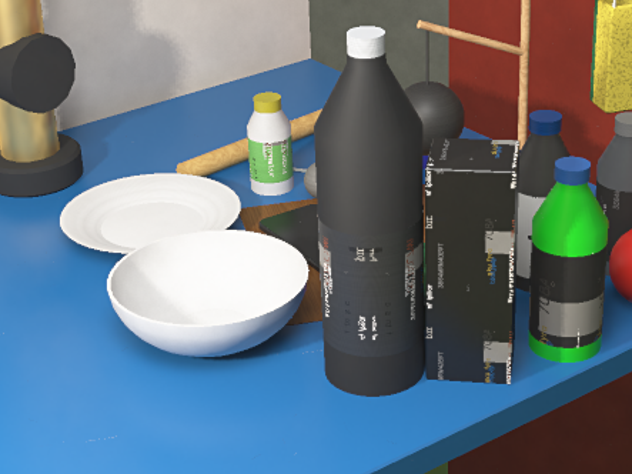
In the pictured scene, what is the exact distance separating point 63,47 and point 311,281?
1.330 feet

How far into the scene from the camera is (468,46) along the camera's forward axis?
211.4cm

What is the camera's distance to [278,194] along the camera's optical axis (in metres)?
1.609

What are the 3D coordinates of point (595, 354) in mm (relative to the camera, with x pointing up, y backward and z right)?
(-104, -1289, 248)

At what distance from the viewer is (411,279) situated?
1.207m

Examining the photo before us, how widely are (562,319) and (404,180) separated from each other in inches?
8.24

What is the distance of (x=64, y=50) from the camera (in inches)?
62.84

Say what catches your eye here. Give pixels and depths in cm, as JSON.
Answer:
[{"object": "bottle", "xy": [270, 147], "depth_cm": 158.2}]

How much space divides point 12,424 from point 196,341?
170 mm

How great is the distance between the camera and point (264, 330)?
4.165 ft

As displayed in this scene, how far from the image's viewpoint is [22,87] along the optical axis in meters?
1.568

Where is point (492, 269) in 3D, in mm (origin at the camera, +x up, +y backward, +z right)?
(-27, -1203, 146)

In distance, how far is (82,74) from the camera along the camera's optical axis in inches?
71.09

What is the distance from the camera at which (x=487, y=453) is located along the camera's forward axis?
2389 mm

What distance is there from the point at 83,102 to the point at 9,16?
0.907 feet
